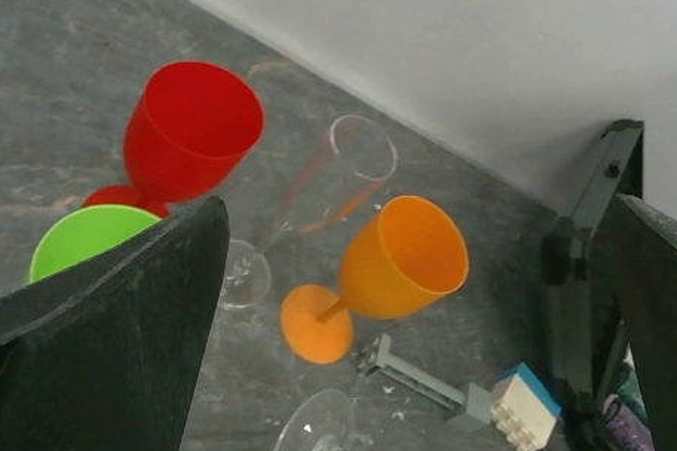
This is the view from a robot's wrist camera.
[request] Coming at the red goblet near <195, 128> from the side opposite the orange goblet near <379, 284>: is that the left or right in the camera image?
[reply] Left
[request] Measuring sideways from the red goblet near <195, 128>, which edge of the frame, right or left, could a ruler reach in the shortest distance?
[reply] Left
